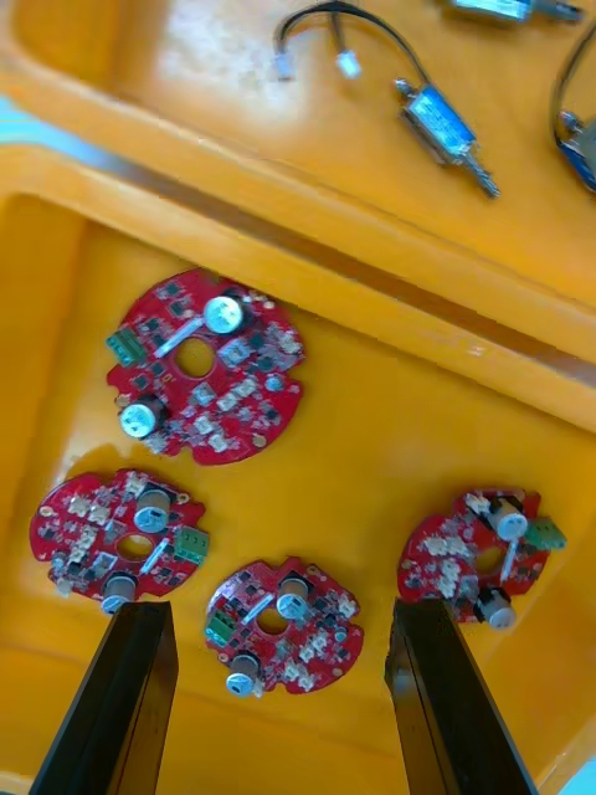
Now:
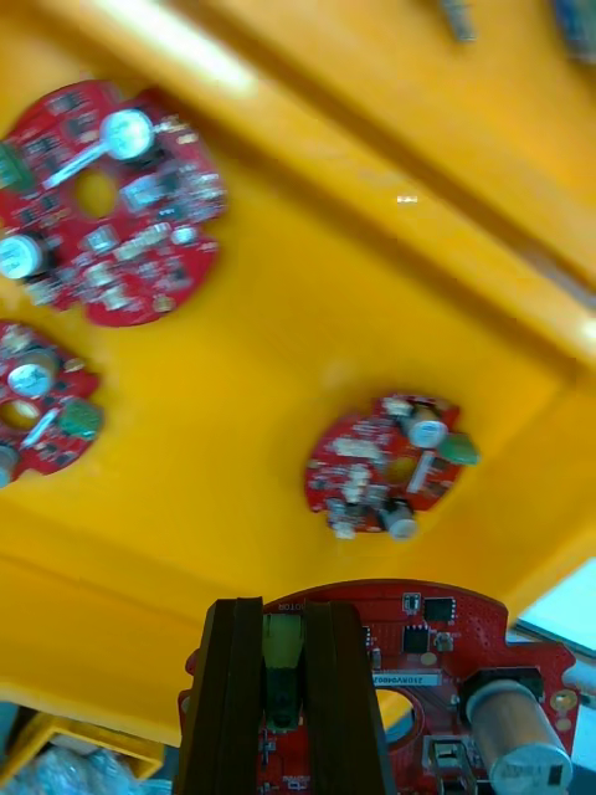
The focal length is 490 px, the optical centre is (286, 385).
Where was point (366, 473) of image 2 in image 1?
[457, 568]
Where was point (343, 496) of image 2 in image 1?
[438, 591]
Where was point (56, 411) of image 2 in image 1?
[168, 540]
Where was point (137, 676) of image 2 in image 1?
[258, 791]
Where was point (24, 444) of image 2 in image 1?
[141, 571]
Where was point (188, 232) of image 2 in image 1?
[275, 380]
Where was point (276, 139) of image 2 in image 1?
[356, 321]
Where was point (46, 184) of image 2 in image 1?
[155, 354]
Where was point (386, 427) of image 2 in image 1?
[470, 523]
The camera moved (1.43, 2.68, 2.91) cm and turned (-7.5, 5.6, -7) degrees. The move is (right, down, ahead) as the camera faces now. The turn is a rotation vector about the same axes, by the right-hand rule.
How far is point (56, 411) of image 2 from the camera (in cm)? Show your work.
Same point in image 1: (168, 540)
Lens distortion: small
With the camera's turn undone = (168, 540) rotated by (7.5, -5.6, 7) degrees = (106, 457)
Shift in x = 106 - 56 = 50 px
Pixels from centre = 106 - 286 = -180 px
Depth = (focal length × move right - pixels from centre × move ahead) / shift = (490 × 1.43 - (-180) × 2.91) / 50 = (700.7 - (-523.8)) / 50 = 1224.5 / 50 = 24.5 cm
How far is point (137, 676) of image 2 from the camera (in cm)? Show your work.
Same point in image 1: (258, 791)
Lens distortion: too large to triangulate
Estimated depth ≈ 28.2 cm
